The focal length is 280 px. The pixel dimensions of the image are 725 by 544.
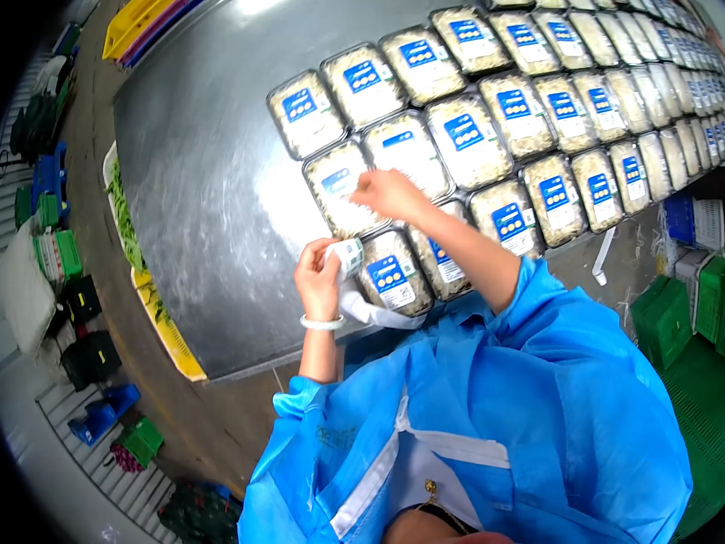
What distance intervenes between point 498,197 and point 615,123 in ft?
1.23

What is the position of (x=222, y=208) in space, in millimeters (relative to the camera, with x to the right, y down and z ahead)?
(-344, -151, 604)

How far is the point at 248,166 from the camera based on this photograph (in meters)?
0.56

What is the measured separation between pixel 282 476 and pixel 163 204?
72.4 centimetres

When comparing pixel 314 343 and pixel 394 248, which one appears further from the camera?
pixel 394 248

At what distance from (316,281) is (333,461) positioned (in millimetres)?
251

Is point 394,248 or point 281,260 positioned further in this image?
point 281,260

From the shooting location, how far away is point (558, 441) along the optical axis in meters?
0.13

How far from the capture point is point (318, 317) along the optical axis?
40.0 cm

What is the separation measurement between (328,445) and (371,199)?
30.9cm

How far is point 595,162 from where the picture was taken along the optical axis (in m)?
0.41

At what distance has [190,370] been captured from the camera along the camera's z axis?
1028mm

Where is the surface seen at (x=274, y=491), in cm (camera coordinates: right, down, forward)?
(-8.9, 20.0, 18.9)

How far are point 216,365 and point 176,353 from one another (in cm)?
51.3

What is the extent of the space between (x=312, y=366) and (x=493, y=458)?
32.1 centimetres

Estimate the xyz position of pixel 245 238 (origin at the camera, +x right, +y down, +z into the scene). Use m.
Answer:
(-0.278, -0.078, 0.613)

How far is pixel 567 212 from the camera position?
0.44m

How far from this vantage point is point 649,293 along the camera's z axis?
3.412 feet

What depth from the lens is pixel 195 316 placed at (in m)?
0.68

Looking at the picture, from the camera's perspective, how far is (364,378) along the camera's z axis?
11.74 inches
